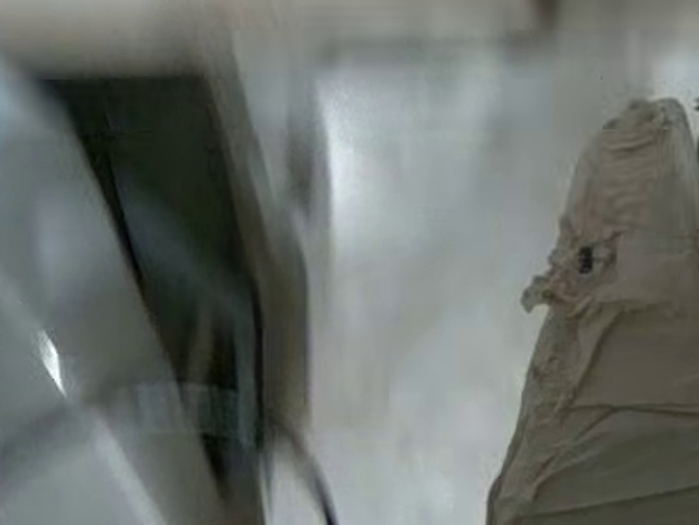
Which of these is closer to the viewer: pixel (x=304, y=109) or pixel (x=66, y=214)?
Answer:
Pixel (x=66, y=214) is the nearer one.
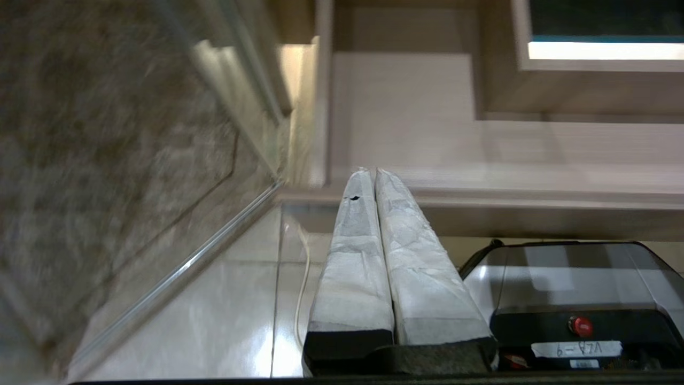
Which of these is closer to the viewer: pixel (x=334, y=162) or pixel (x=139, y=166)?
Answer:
Pixel (x=334, y=162) is the nearer one.
